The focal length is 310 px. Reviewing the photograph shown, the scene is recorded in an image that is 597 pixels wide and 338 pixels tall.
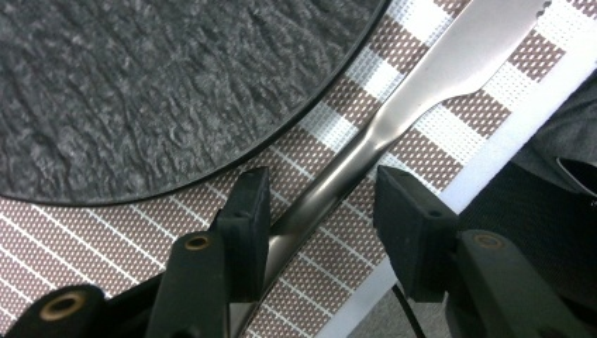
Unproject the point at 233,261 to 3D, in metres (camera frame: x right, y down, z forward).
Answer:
(-0.015, 0.020, 0.068)

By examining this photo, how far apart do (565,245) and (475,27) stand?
24.2cm

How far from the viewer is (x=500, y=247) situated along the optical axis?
0.064m

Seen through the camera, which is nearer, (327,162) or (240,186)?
(240,186)

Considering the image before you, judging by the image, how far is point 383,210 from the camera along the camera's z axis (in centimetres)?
8.8

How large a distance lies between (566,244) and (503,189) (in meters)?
0.066

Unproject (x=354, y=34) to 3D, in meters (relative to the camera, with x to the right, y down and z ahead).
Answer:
(0.014, -0.035, 0.079)

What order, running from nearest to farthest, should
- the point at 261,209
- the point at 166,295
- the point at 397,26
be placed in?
the point at 166,295
the point at 261,209
the point at 397,26

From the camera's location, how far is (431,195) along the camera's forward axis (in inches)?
3.03

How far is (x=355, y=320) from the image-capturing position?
0.382 ft

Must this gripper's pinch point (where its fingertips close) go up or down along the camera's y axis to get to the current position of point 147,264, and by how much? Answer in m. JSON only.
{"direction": "down", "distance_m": 0.030}

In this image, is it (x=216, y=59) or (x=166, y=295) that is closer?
(x=166, y=295)

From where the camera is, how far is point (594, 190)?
23.0 centimetres

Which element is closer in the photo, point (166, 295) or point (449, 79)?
point (166, 295)

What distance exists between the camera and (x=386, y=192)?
0.085 meters

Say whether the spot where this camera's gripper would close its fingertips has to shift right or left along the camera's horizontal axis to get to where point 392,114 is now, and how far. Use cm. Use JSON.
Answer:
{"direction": "right", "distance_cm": 2.1}

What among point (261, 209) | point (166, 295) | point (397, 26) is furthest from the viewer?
point (397, 26)

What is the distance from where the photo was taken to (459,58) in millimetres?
98

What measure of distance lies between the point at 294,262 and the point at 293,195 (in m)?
0.026

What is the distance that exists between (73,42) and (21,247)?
3.40 inches

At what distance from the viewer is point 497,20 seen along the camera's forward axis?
0.096 m

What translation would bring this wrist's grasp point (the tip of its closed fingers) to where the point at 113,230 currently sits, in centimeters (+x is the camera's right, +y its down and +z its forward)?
(-8.1, 1.6, 0.4)

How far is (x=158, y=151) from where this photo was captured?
91mm

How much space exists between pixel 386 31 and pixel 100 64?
0.091 m

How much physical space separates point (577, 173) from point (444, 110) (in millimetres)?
208

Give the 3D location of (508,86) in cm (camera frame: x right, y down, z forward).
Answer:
(6.9, -2.7, 9.9)

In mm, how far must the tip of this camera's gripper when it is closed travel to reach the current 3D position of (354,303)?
45
